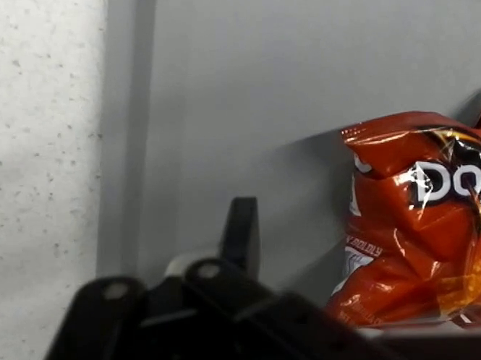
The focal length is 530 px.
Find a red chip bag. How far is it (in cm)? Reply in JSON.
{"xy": [436, 240], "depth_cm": 25.9}
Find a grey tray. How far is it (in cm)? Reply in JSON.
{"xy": [311, 18], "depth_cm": 27.8}
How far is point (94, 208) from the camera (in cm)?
28.2
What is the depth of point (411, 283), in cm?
26.6
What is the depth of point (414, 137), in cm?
25.5
